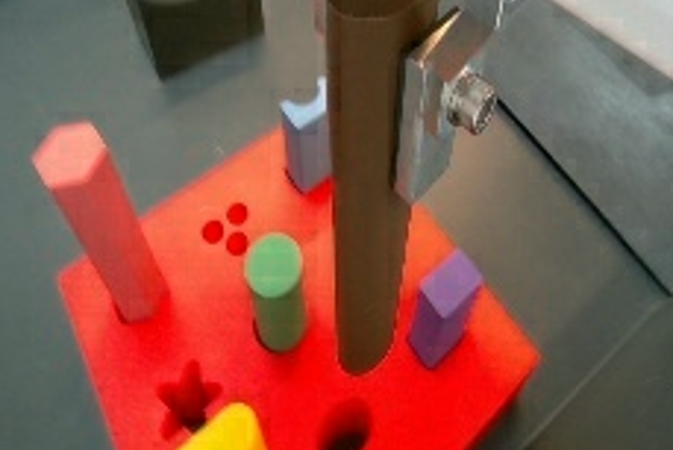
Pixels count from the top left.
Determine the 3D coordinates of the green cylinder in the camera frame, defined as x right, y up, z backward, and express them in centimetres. [-4.5, -1.4, -25.7]
